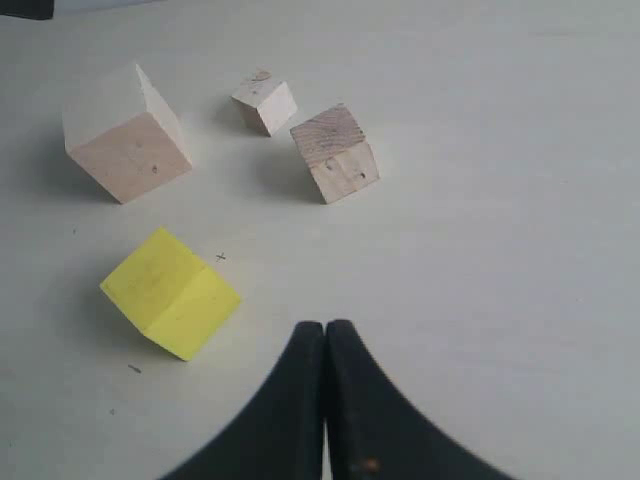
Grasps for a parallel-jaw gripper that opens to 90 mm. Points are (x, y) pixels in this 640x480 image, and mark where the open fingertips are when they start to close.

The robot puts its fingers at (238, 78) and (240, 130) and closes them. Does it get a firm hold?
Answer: No

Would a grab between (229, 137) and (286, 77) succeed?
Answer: Yes

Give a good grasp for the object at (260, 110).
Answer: [[230, 111], [310, 109]]

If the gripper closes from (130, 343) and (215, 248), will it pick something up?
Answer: Yes

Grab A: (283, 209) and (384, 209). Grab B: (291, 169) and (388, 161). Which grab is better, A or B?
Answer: B

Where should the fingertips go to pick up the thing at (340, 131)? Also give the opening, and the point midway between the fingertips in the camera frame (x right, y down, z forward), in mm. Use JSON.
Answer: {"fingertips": [[298, 178], [375, 139]], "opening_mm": 71, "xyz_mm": [16, -51, 403]}

